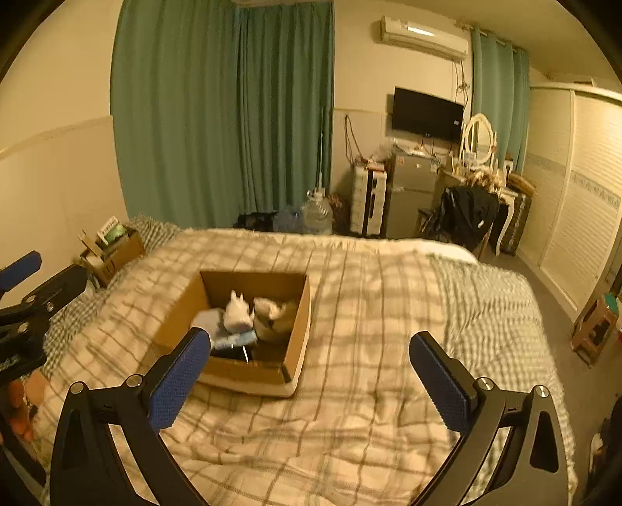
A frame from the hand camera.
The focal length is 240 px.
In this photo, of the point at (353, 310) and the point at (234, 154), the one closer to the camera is the point at (353, 310).
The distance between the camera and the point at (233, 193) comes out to 7.3 feet.
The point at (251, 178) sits 7.8 feet from the camera.
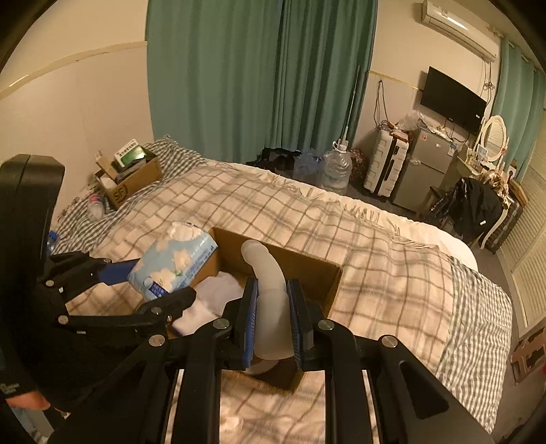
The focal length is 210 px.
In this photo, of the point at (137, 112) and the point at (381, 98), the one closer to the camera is the point at (137, 112).
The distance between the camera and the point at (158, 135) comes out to 3.0 feet.
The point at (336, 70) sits 5.3 feet from the camera.
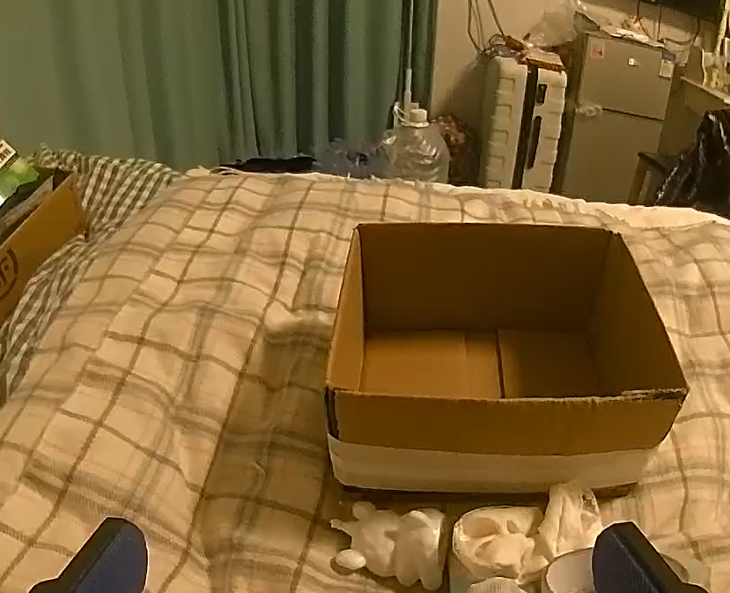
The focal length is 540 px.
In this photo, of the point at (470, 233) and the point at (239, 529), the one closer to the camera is the point at (239, 529).
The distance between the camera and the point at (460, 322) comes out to 1.4 feet.
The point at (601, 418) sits 0.8 feet from the camera.
